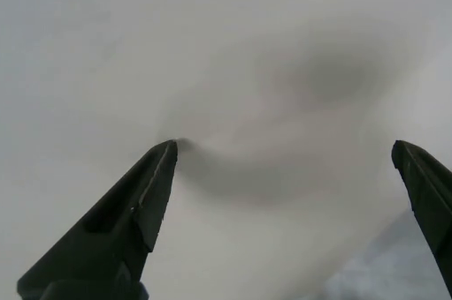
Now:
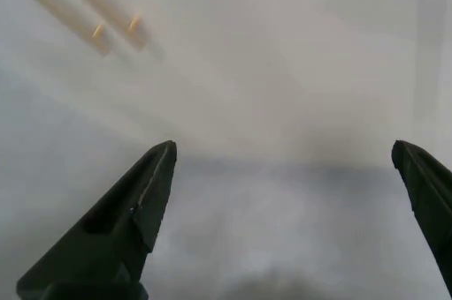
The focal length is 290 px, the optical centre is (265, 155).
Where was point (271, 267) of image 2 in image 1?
[319, 298]
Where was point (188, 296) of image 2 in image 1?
out of view
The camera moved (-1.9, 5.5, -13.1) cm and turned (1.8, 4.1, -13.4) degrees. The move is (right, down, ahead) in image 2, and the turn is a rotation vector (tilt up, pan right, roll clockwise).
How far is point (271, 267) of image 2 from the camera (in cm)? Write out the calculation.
Same point in image 1: (319, 298)
Lens distortion: small
Without the rotation = (319, 298) rotated by (-1.8, -4.1, 13.4) degrees = (263, 315)
Parallax in y = 315 − 267 = 48 px
Pixels from centre = 315 − 155 = 160 px
Depth = (focal length × move down − pixels from centre × move ahead) / parallax = (290 × 5.5 − 160 × (-13.1)) / 48 = (1595 − (-2096)) / 48 = 3691 / 48 = 76.9 cm
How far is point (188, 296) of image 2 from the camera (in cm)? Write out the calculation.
Same point in image 1: out of view, so can't triangulate
Depth by eye ≈ 82.9 cm
